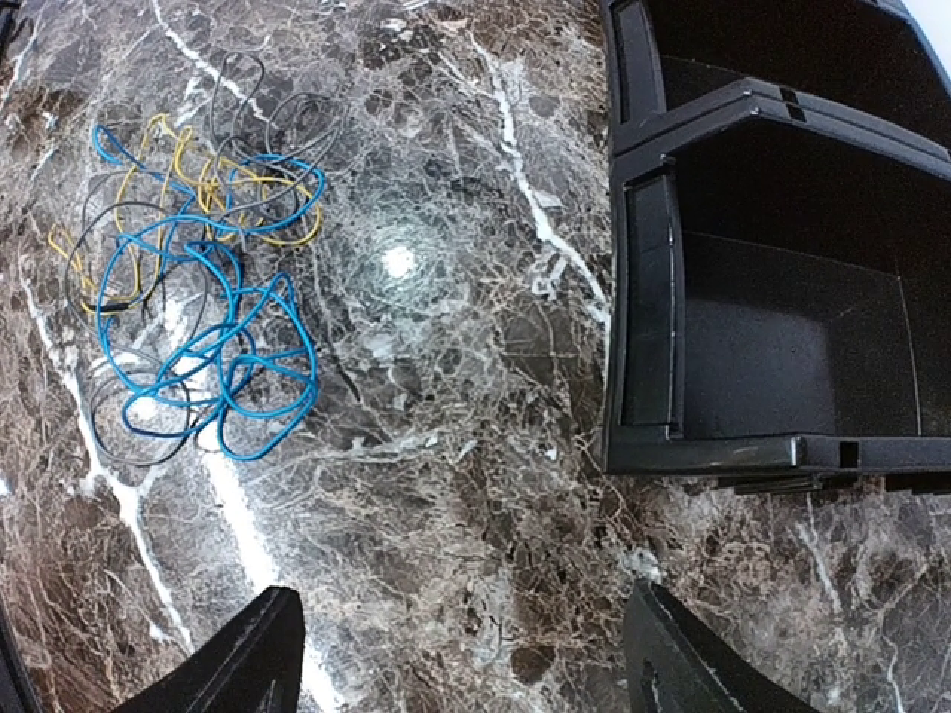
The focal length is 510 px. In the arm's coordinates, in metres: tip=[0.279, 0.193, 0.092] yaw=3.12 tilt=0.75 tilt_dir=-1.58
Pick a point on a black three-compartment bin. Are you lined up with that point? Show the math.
Black three-compartment bin: pixel (780, 334)
Going straight down, the gripper lands at: (467, 572)
Error right in the image ≈ 0.134 m
Error up in the image ≈ 0.088 m
Image right, in the arm's axes = (cos(yaw), sin(yaw)) = (cos(3.12), sin(3.12)) = (-1.000, 0.022)
Image up, in the arm's axes = (-sin(yaw), cos(yaw)) = (-0.022, -1.000)
Move = error right * image right + error up * image up = 0.134 * (-1.000, 0.022) + 0.088 * (-0.022, -1.000) = (-0.136, -0.085) m
Target = tip + move = (0.279, 0.193) + (-0.136, -0.085) = (0.143, 0.108) m
Length of the move = sqrt((-0.136)^2 + (-0.085)^2) = 0.160 m
Lined up (within 0.02 m)? 0.160 >= 0.02, so no
